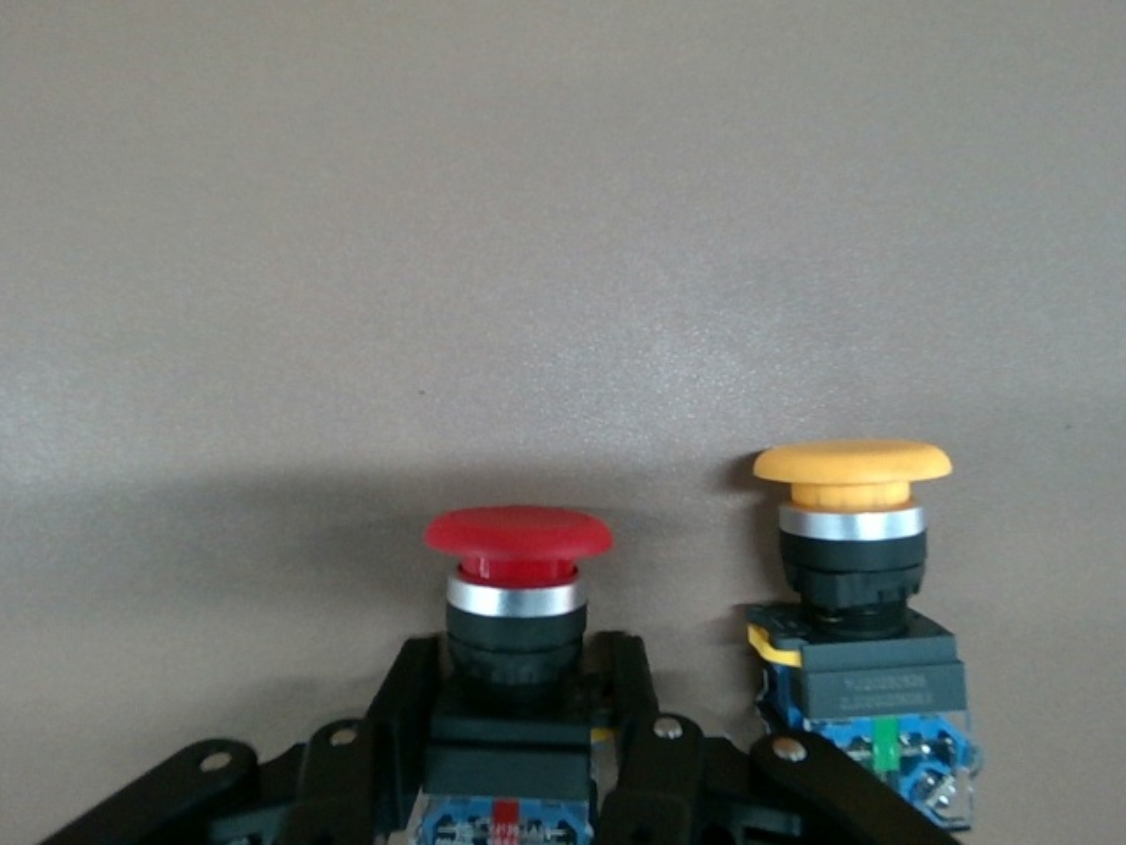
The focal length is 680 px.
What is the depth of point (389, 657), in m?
0.15
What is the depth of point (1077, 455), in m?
0.16
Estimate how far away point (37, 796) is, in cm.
15.1
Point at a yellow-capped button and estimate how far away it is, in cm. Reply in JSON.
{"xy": [841, 476], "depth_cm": 13.1}
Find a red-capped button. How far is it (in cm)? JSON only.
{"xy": [518, 546], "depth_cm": 12.8}
